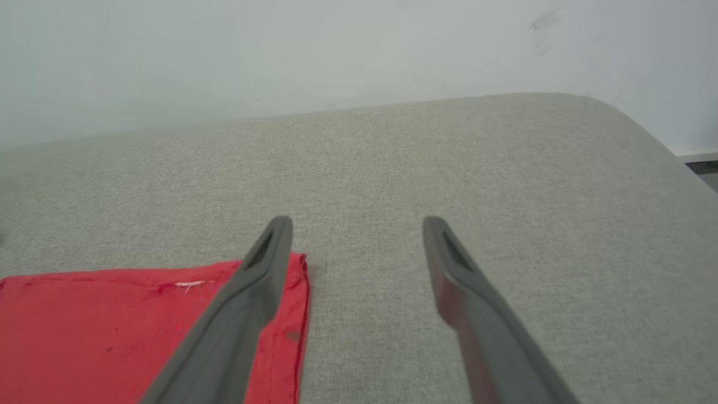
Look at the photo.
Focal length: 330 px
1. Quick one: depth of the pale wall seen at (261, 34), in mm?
About 514 mm from the camera.
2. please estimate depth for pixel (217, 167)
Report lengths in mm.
Looks like 314 mm.
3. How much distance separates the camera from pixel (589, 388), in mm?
Estimated at 158 mm.
